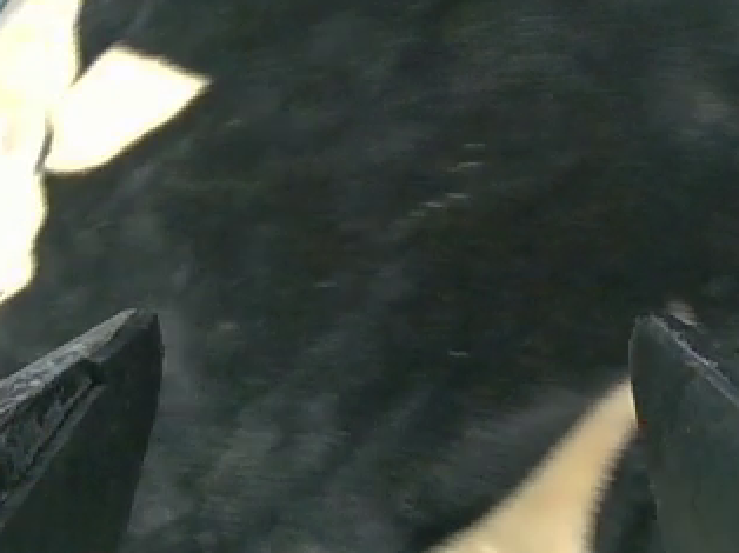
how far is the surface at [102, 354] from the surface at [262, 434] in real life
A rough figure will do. Roughly 0.09 metres.
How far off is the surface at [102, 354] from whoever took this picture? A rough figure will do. That's 0.13 metres.
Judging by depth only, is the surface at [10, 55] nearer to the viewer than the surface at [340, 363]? no
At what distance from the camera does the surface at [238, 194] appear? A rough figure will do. The surface at [238, 194] sits about 0.22 metres away.
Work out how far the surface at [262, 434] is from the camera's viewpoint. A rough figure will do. It's about 0.21 metres away.
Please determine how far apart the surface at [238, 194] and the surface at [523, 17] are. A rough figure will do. Around 0.08 metres, point to point.
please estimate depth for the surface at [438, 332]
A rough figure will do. Around 0.20 metres.
